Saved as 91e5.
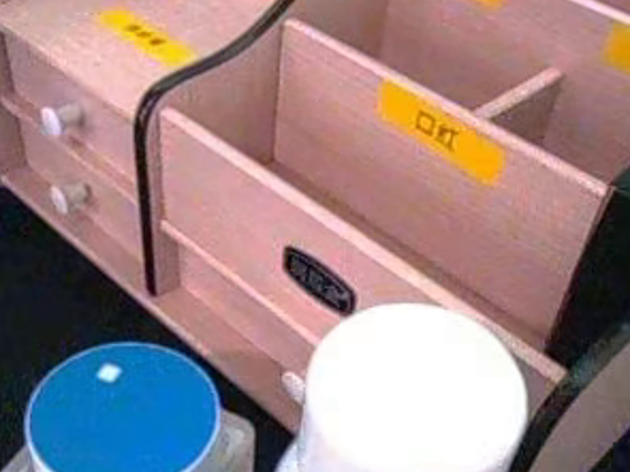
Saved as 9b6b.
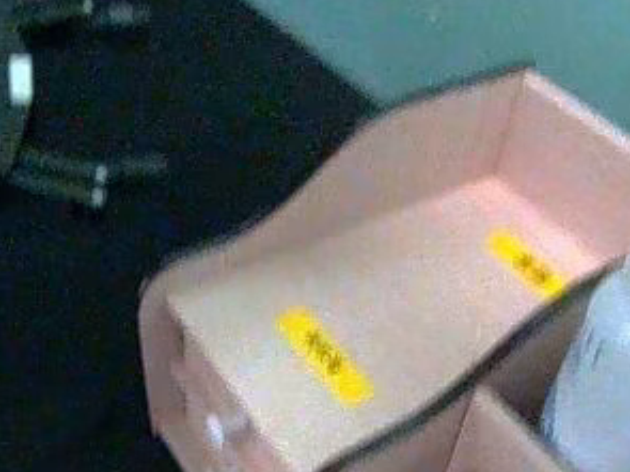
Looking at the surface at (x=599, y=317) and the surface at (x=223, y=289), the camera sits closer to the surface at (x=599, y=317).
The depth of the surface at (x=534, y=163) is 37.8 cm.
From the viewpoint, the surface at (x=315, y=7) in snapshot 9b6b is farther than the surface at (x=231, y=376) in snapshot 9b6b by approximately 35.2 cm.
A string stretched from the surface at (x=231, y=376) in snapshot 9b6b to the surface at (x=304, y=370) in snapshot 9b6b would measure 2.6 cm.
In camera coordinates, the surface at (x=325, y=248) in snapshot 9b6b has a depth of 35.3 cm.
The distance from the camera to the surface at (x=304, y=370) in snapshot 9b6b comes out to 30.1 cm.
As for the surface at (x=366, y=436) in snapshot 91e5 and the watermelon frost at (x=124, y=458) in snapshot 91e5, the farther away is the watermelon frost at (x=124, y=458) in snapshot 91e5.
